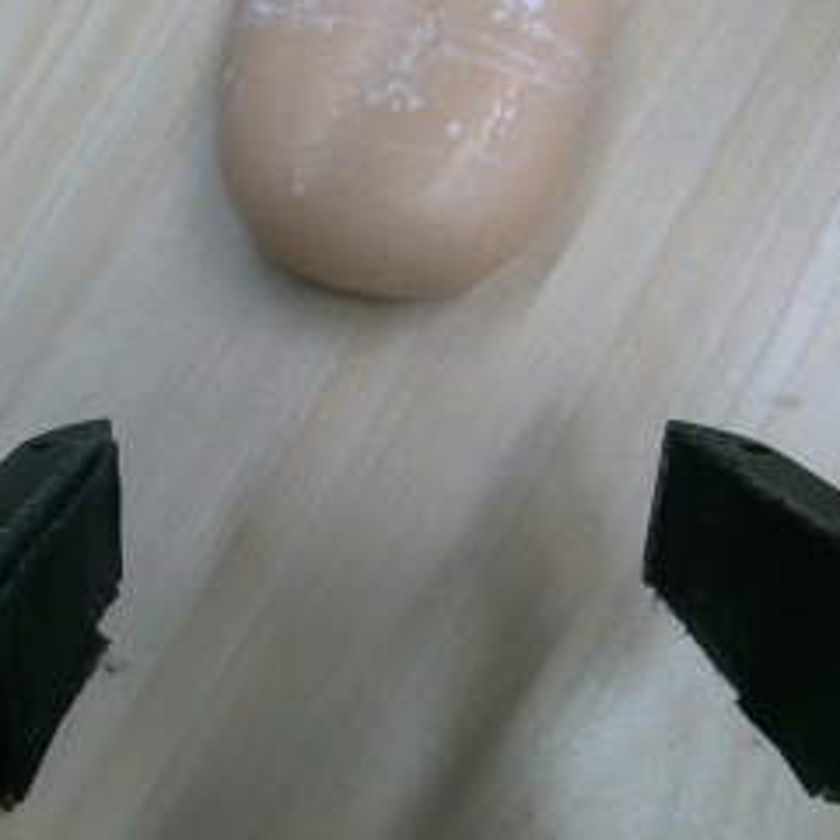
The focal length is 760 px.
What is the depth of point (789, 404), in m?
0.125
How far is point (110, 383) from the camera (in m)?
0.133
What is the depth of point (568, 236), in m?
0.131
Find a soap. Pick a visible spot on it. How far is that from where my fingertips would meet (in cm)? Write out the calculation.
Where the fingertips would meet: at (387, 463), depth: about 11.2 cm
Soap: at (393, 134), depth: about 10.7 cm
Forward = object depth - fingertip depth = 10.7 - 11.2 = -0.5 cm
Right of the fingertips: about 0.0 cm
Down from the fingertips: about -4.7 cm
Straight-line distance = sqrt(forward^2 + right^2 + down^2) = sqrt((-0.5)^2 + 0.0^2 + (-4.7)^2) = 4.7 cm
